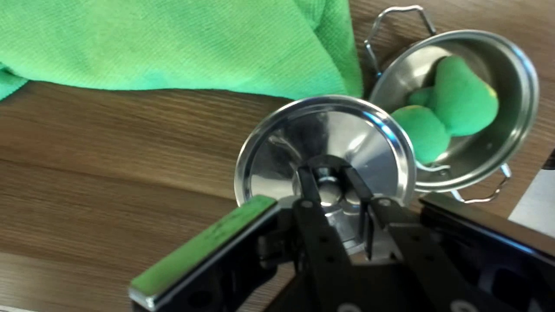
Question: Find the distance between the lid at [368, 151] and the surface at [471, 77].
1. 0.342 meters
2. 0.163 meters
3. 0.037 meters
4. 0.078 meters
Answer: 4

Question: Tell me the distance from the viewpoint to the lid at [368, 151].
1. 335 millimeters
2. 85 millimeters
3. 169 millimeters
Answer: 3

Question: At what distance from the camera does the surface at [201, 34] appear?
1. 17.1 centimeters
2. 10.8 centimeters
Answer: 1

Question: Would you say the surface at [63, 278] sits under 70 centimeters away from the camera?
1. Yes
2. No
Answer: 1

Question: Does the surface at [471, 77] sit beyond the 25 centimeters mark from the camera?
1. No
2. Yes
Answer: 1

